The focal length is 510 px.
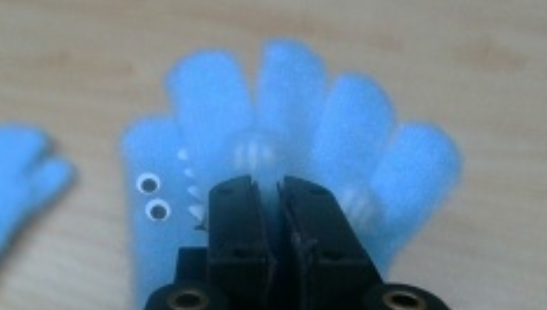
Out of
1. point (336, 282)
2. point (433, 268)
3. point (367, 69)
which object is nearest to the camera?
point (336, 282)

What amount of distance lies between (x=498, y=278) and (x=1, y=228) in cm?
21.5

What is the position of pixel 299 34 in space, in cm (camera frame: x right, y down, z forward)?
(1.4, -7.2, 31.8)

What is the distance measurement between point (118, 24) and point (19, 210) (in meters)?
0.146

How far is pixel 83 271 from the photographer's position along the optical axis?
0.690 feet

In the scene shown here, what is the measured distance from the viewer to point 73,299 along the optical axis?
0.202 metres

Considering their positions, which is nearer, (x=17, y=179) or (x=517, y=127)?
(x=17, y=179)

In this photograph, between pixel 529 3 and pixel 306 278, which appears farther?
pixel 529 3

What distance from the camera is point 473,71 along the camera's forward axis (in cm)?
30.4

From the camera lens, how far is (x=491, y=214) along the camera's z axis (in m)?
0.242

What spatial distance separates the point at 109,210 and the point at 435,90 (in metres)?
0.185

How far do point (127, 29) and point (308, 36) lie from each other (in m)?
0.110

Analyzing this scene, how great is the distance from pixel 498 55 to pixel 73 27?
0.830 ft

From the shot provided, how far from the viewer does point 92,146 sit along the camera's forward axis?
0.834 ft

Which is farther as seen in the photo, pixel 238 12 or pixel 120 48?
pixel 238 12

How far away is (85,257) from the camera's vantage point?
21.5 centimetres

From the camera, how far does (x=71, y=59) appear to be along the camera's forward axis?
0.964 ft

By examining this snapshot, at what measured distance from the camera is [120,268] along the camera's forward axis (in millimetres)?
212

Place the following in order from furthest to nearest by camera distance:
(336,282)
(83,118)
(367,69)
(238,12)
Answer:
1. (238,12)
2. (367,69)
3. (83,118)
4. (336,282)

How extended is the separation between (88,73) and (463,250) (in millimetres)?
216

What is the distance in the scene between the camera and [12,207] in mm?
217

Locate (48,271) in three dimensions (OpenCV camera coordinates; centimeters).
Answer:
(-9.8, 5.0, 20.9)

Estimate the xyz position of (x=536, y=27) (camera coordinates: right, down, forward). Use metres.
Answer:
(0.156, -0.075, 0.331)
